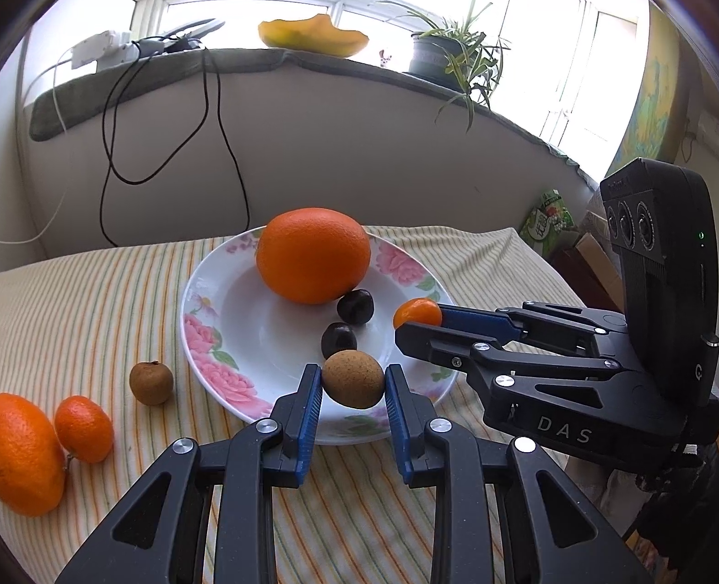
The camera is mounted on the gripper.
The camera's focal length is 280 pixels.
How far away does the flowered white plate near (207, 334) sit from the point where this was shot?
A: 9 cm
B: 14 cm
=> B
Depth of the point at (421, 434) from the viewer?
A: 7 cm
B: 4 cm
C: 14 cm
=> A
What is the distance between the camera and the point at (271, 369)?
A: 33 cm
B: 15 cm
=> B
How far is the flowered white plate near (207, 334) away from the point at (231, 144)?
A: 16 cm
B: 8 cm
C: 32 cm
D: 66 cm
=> C
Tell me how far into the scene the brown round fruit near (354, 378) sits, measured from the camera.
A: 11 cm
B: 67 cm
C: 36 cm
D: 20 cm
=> A
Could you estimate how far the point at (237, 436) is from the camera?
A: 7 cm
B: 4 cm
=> A
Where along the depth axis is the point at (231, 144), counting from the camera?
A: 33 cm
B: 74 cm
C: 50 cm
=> A
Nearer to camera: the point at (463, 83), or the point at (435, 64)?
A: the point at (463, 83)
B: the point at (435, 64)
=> A
